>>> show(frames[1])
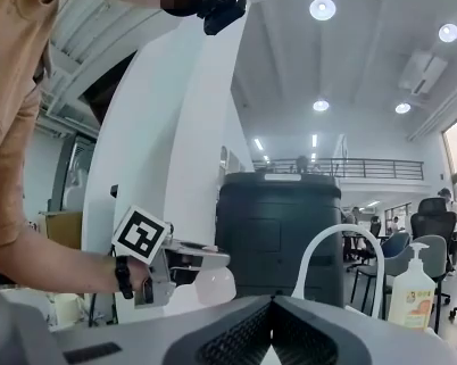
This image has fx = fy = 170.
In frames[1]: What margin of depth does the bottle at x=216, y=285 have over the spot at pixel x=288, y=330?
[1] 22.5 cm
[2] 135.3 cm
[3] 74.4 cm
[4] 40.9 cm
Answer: 1
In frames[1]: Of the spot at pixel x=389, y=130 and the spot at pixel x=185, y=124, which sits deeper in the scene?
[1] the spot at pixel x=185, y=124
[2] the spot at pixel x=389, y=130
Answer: 2
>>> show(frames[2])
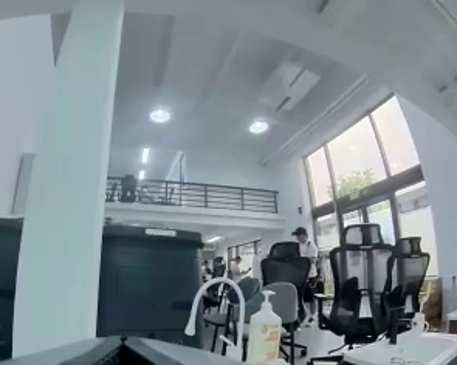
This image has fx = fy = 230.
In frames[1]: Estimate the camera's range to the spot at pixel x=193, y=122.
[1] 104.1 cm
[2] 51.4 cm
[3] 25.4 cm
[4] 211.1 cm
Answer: 2
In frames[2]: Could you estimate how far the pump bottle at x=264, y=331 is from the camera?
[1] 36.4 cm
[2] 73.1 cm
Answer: 2
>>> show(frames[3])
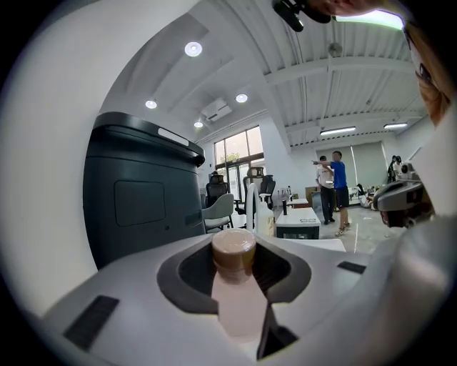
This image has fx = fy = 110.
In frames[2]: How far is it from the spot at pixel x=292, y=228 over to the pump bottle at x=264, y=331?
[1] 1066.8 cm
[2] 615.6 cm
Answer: 2
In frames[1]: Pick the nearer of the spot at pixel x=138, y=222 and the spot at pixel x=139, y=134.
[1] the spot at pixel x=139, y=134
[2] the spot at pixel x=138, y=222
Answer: 2
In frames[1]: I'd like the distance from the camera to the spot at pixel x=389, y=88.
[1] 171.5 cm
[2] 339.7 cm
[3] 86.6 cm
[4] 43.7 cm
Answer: 2
